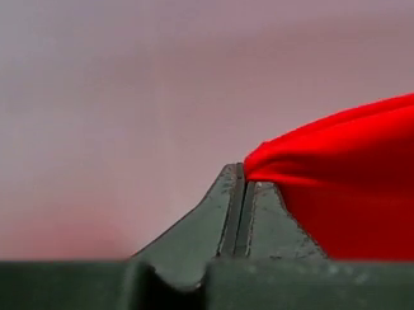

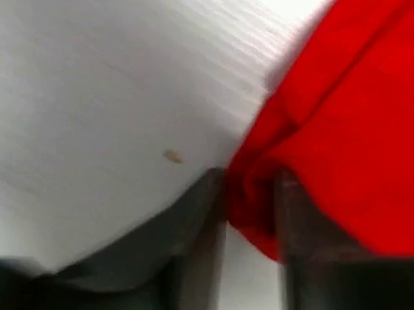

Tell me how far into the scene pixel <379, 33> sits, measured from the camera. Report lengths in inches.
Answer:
5.0
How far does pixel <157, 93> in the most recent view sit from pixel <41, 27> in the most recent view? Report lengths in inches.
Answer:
1.3
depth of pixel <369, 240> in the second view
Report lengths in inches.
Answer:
3.5
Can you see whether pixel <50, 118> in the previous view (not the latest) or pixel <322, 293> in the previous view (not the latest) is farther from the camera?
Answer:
pixel <50, 118> in the previous view (not the latest)
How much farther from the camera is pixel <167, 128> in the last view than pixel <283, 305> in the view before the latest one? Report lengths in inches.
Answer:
4.3
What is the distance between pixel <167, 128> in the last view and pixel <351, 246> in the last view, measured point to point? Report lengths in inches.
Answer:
2.8
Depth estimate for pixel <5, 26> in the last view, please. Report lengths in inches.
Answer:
5.0
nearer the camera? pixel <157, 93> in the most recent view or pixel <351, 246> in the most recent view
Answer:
pixel <351, 246> in the most recent view
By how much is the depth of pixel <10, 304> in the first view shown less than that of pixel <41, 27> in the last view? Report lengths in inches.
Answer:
3.6
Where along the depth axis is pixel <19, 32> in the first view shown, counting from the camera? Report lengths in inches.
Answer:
22.9
